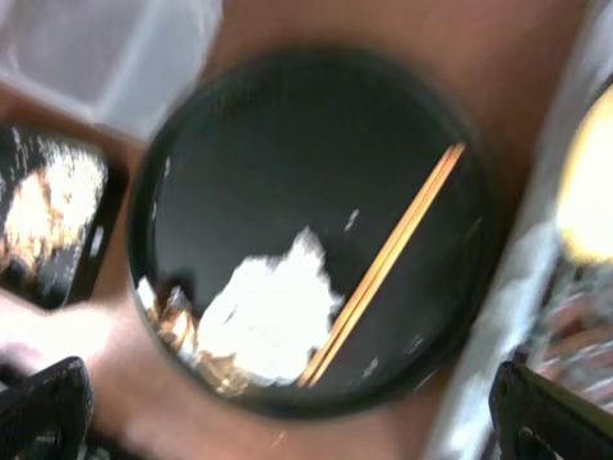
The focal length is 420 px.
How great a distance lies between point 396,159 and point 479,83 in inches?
3.91

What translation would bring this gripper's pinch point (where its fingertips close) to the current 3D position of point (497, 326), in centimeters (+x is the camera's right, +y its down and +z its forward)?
(13.6, 3.1, 19.5)

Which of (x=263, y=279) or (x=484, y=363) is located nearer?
(x=484, y=363)

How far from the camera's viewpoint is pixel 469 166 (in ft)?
1.20

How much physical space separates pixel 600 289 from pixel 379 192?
0.19 meters

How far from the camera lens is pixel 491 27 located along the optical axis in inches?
15.10

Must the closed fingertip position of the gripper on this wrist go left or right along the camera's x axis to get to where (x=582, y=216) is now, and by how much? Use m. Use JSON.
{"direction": "right", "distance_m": 0.171}

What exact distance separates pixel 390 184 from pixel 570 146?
0.15 m

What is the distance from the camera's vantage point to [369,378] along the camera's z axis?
371 mm

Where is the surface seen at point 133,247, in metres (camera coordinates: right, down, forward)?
(-0.187, 0.019, 0.437)

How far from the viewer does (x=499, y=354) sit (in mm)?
263

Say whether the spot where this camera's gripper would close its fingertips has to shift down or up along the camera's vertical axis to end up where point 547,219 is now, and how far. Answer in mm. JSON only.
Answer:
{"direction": "up", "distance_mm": 42}

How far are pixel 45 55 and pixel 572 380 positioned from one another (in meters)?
0.68

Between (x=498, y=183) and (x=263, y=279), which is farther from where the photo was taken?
(x=263, y=279)

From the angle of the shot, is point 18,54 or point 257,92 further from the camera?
point 18,54

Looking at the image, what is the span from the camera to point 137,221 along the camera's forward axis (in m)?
0.44

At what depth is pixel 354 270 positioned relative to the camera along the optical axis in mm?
385

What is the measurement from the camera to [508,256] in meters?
0.33

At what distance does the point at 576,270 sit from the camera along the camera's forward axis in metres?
0.33

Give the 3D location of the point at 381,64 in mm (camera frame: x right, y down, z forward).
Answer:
(69, -154, 389)

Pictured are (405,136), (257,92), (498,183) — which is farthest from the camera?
(257,92)

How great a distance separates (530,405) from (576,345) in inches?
11.87

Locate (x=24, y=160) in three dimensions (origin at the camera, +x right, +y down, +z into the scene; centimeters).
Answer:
(-36.0, -8.9, 50.8)

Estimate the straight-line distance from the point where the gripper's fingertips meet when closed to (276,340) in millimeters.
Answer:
284

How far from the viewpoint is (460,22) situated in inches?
15.40

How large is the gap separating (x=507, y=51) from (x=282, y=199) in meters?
0.24

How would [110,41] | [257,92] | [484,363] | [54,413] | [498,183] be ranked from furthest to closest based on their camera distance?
[110,41] > [257,92] > [498,183] > [484,363] > [54,413]
